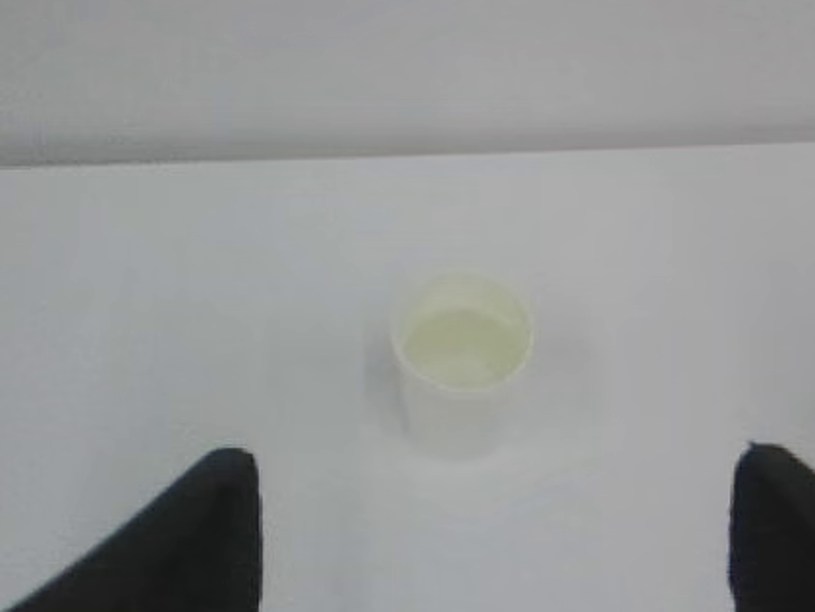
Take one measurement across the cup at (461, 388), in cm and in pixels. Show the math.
Physical size ≈ 9.6 cm
Endpoints: (461, 273), (461, 456)
Size in the image = 456 - 273 = 183 px
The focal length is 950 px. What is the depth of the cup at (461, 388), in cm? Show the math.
Distance from the camera = focal length * physical size / size in the image = 950 * 9.6 / 183 = 49.8 cm
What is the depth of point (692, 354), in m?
0.561
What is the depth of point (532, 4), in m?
0.603
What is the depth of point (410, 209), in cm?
62.4
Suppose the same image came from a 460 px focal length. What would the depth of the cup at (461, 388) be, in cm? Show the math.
Distance from the camera = focal length * physical size / size in the image = 460 * 9.6 / 183 = 24.1 cm
